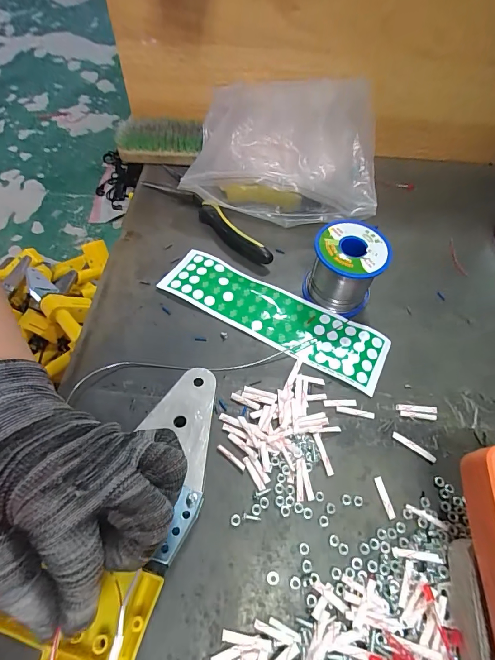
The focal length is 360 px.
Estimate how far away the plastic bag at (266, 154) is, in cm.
40.4
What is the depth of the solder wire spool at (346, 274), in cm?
33.9
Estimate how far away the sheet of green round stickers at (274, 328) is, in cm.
34.3
